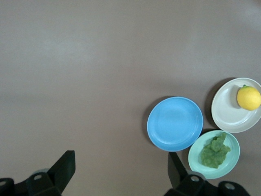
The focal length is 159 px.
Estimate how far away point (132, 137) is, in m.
0.570
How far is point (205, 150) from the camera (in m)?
0.587
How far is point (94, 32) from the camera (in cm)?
49.0
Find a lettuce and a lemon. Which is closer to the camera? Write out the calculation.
Lettuce: at (214, 150), depth ≈ 57.2 cm
Lemon: at (248, 98), depth ≈ 50.4 cm
Depths: 50.4 < 57.2
Closer to the camera: lemon
